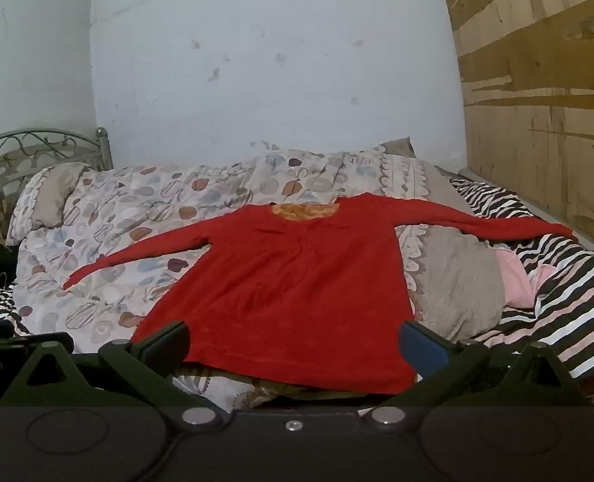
Estimate the distance between the camera and the spot at (26, 224). (Unit: cm) Digits only. -> 86.2
Distance of the spot at (381, 269) relative to the spot at (323, 399)? (Unit: cm) Digits only. -> 18.0
Work out how far the spot at (227, 172) is from the camera's viewpoint. (Unit: cm) Digits only. -> 99.4
How far back is the spot at (47, 202) relative to the spot at (323, 399), as seen by the camera? (Unit: cm) Digits only. -> 60.4
Depth order question: does the spot at (381, 269) come after the spot at (95, 127) going away from the camera? -> no
Give me the range from the camera to the spot at (532, 144). (Unit: cm) Digits only. -> 84.0
